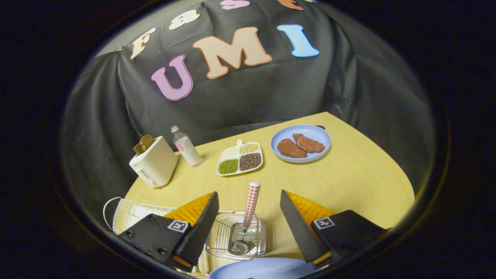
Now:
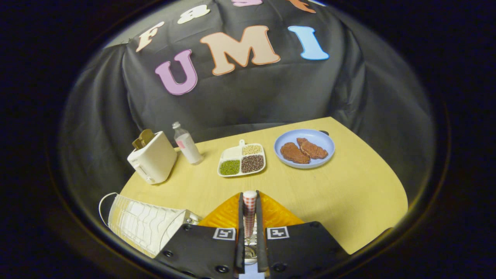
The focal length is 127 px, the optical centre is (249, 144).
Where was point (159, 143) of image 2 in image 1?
[159, 147]
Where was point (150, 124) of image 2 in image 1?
[149, 130]
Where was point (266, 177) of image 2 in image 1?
[264, 174]
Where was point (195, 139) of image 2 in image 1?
[194, 142]
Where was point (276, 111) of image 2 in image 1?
[272, 110]
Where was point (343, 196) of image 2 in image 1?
[343, 187]
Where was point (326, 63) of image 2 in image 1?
[318, 60]
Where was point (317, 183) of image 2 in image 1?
[316, 176]
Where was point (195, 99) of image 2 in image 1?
[192, 102]
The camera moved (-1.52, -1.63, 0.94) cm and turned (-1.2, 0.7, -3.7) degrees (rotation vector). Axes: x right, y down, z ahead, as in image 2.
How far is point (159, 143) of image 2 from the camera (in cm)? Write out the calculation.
Same point in image 1: (159, 147)
Lens distortion: too large to triangulate
Depth: about 44.7 cm
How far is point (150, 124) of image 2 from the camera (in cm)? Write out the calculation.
Same point in image 1: (149, 130)
Lens distortion: too large to triangulate
Depth: about 75.4 cm
